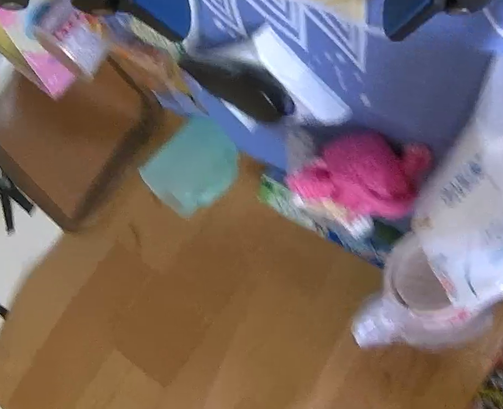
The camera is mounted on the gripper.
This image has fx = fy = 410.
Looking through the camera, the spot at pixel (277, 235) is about 53.3 centimeters away.
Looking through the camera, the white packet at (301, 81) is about 24.0 centimeters away.
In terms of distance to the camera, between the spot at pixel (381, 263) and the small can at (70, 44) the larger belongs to the spot at pixel (381, 263).
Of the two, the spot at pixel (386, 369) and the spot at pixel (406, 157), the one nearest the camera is the spot at pixel (406, 157).
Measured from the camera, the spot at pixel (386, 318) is 36.6 centimeters away.
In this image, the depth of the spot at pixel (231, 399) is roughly 47.5 centimeters.
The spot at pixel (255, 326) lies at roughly 50.2 centimeters from the camera.
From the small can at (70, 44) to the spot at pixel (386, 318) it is 40.2 centimeters.
